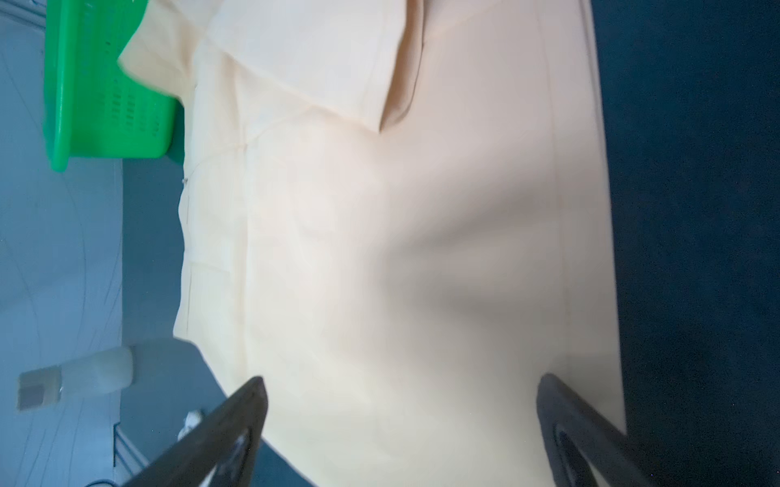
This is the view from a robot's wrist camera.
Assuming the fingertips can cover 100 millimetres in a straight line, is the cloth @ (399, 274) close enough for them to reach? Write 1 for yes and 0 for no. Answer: 1
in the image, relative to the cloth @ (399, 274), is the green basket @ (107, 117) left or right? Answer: left
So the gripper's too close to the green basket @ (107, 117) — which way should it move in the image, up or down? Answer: down
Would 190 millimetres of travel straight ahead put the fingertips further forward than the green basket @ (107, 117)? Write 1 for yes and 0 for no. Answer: 0
